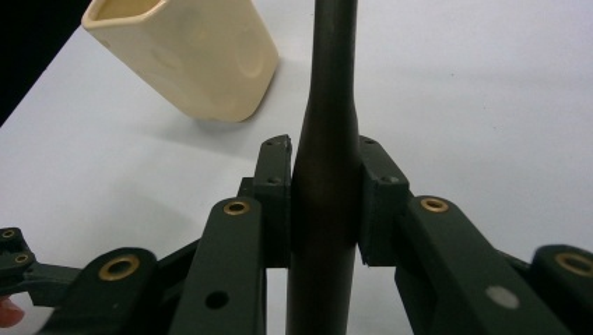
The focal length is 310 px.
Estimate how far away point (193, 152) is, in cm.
26.2
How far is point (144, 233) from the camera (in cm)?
24.1
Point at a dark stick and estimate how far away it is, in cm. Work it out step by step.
Location: (326, 177)
Endpoints: (296, 166), (360, 169)
Apparent size = √((360 − 296)² + (169 − 166)²) = 64 px
Actual size ≈ 1.8 cm
Depth = focal length × actual size ÷ apparent size = 310 × 1.8 ÷ 64 = 8.7 cm
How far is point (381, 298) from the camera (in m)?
0.16
